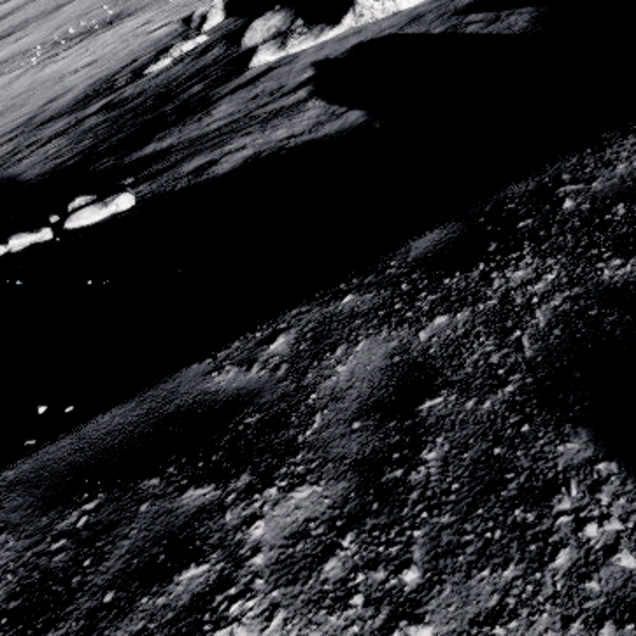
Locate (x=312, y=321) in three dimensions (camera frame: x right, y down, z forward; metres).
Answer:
(-0.04, 0.00, 3.81)

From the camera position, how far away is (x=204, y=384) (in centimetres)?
359

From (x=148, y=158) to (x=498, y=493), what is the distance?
12118 mm

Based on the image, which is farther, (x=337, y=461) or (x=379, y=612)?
(x=337, y=461)

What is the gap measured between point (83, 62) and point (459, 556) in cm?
3516

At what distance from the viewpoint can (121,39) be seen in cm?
3110

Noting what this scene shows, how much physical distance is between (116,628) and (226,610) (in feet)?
1.60

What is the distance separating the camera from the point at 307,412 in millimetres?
3126

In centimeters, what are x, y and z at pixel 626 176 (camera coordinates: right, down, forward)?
(232, -109, 420)

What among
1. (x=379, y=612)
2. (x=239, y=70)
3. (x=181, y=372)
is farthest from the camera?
(x=239, y=70)

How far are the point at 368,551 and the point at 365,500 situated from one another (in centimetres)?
24

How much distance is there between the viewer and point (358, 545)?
2.42 m

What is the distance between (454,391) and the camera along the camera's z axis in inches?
116

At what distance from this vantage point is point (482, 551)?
2.26 metres

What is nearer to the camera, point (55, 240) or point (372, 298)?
point (372, 298)

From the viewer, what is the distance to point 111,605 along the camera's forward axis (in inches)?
99.6

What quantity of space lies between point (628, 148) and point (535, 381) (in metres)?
2.84

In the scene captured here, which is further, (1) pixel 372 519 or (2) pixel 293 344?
(2) pixel 293 344

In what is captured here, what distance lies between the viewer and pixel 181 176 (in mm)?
9757

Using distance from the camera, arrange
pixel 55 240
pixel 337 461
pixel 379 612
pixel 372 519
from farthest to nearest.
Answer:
pixel 55 240 → pixel 337 461 → pixel 372 519 → pixel 379 612

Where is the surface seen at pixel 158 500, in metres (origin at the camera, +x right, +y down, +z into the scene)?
(-0.80, 0.89, 2.92)

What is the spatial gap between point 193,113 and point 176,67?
7.84 metres

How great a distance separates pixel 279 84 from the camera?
12.9m
